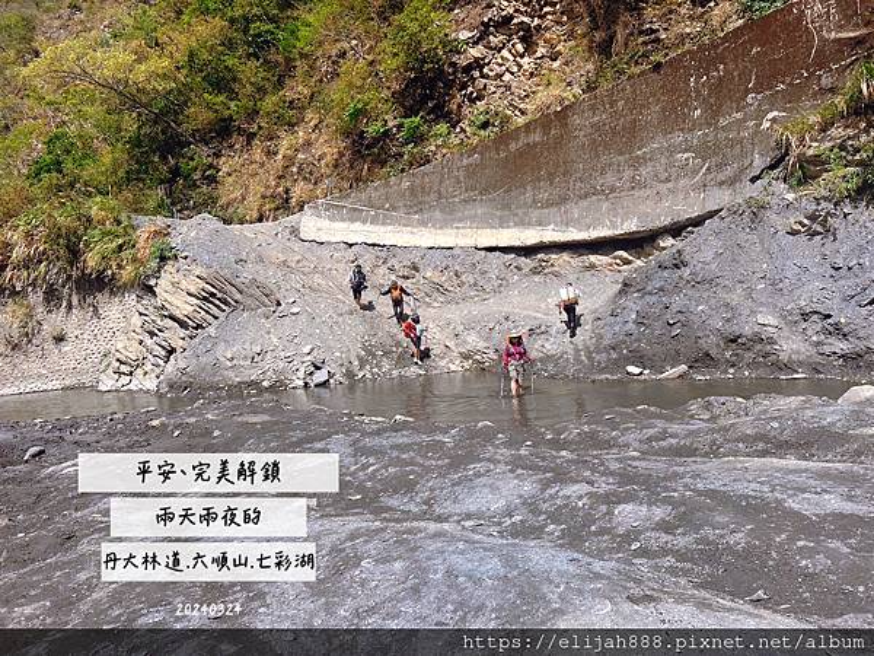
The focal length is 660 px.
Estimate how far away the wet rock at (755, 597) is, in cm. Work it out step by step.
Opposite edges: (745, 601), (764, 590)
True span ≈ 13.7 cm
Apparent span = √((764 − 745)² + (601 − 590)²) = 22 px
Depth = focal length × true span ÷ apparent span = 660 × 13.7 ÷ 22 = 411.0 cm
